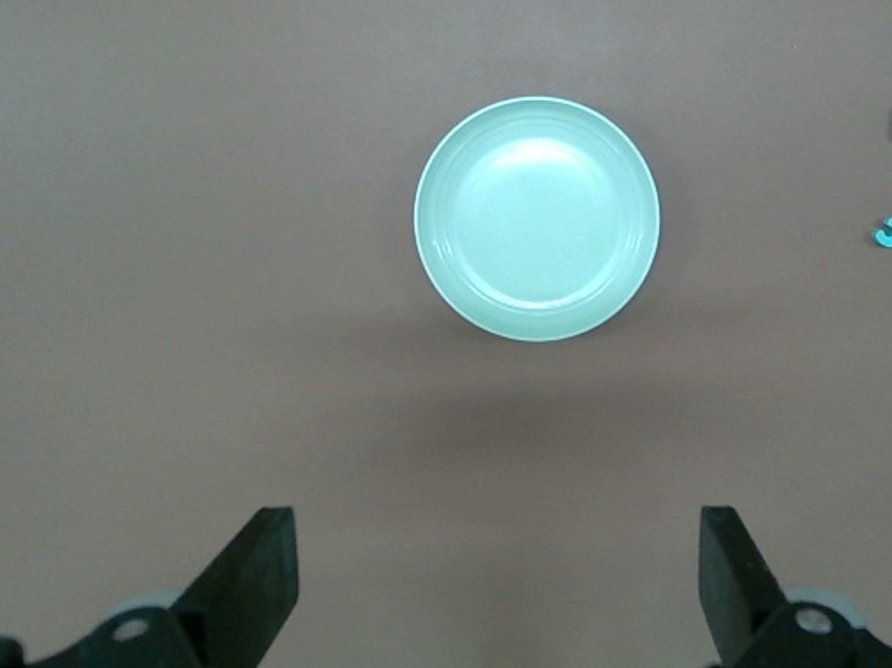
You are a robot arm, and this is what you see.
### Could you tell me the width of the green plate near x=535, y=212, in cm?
I'd put it at 19.6 centimeters.

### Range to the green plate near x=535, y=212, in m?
About 0.568 meters from the camera.

